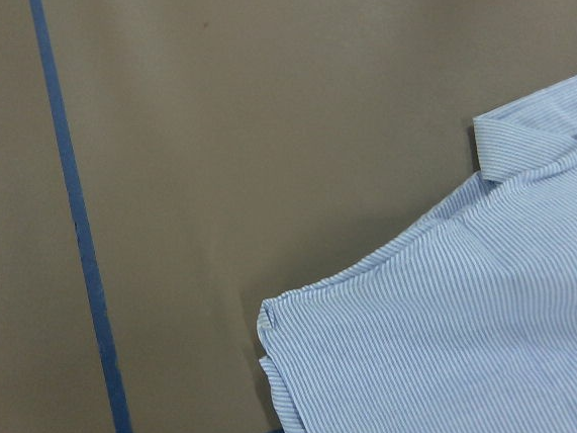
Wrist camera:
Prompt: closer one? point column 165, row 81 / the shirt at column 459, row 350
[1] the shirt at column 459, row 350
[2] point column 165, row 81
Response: 1

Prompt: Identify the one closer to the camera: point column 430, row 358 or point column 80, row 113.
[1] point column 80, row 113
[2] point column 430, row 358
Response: 2

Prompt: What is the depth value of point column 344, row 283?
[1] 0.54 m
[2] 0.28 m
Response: 2

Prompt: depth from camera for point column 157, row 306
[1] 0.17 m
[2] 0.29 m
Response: 2

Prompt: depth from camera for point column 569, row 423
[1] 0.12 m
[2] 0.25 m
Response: 2

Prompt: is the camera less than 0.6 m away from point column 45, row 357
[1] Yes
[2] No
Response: 1

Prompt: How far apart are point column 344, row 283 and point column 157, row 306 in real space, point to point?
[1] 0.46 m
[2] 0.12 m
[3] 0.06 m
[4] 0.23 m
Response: 2

